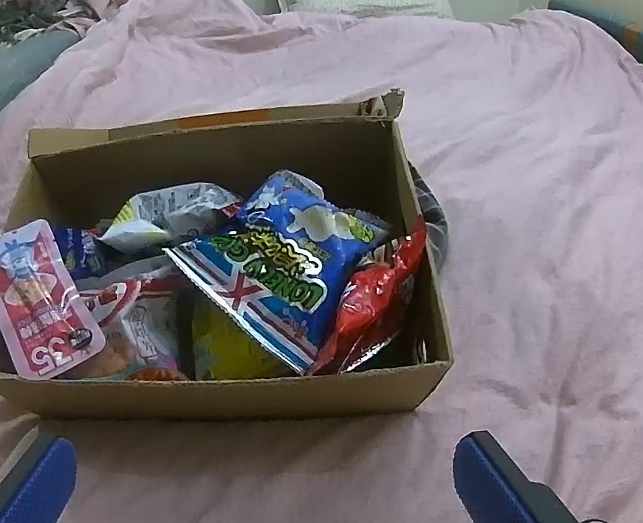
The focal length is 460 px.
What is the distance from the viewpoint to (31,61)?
2.009 feet

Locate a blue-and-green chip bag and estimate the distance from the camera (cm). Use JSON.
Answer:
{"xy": [283, 272], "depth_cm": 25.8}

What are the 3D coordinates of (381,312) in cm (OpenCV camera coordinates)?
(3.1, 2.6, 23.6)

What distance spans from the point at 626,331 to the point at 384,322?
230 millimetres

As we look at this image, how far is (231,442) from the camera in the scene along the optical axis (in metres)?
0.270

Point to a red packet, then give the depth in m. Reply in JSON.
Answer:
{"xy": [377, 302], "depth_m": 0.237}

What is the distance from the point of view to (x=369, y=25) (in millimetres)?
1014

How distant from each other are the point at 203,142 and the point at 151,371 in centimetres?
16.4

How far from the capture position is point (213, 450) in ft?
0.871

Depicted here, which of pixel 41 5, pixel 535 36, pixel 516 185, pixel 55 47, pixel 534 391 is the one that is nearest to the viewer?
pixel 534 391

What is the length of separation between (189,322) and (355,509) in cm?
16.2

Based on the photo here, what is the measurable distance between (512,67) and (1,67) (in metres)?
0.963

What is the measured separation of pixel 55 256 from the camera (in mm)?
270

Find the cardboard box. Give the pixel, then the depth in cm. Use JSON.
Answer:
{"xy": [208, 399], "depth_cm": 23.5}

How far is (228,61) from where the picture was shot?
3.031ft

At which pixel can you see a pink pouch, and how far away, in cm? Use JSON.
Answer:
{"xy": [40, 302], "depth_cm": 24.7}

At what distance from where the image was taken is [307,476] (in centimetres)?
25.4

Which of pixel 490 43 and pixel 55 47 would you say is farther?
pixel 490 43

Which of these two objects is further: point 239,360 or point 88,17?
point 88,17

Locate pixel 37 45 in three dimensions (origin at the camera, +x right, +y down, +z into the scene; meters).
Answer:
(-0.496, -0.411, 0.659)

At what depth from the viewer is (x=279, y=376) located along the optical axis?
276 mm
